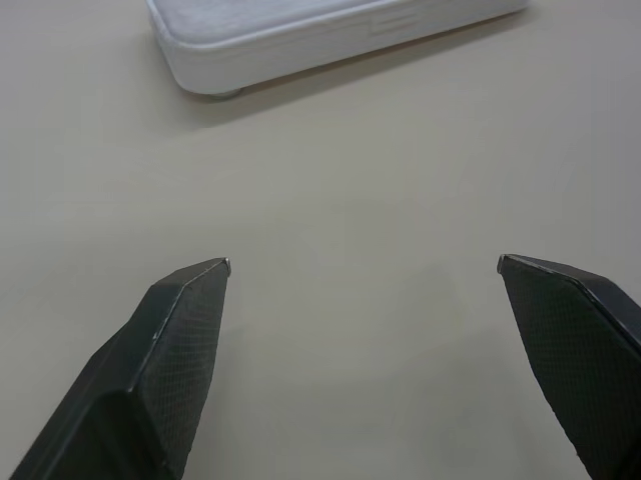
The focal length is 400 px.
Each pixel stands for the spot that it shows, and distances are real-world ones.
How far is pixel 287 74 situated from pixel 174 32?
1.86 inches

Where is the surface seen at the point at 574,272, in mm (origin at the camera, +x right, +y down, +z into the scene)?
(50, 6, 77)

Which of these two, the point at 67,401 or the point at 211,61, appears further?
the point at 211,61

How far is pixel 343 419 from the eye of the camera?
95 millimetres

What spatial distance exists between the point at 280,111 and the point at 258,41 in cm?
2.8

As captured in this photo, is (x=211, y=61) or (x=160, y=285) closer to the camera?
(x=160, y=285)

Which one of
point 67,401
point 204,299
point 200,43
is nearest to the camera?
point 67,401

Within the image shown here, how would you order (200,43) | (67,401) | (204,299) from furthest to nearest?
(200,43)
(204,299)
(67,401)

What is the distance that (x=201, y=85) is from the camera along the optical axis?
0.16 metres

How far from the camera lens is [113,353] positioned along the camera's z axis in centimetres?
6.0

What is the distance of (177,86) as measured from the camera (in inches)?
6.97

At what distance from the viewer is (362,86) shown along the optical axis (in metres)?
0.18

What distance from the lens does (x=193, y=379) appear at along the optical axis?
7.4 cm

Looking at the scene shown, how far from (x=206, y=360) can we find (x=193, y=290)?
0.62 inches

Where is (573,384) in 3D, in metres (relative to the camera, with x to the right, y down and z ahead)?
(0.046, 0.026, 0.072)

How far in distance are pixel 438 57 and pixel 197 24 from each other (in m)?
0.11

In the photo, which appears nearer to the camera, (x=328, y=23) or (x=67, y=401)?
(x=67, y=401)

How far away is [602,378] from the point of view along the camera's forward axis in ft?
0.21

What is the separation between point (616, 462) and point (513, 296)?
38mm

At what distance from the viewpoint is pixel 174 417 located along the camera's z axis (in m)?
0.07

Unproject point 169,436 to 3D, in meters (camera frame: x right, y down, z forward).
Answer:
(-0.024, 0.032, 0.063)

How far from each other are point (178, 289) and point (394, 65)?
159mm

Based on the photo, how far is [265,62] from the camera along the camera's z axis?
0.528 feet
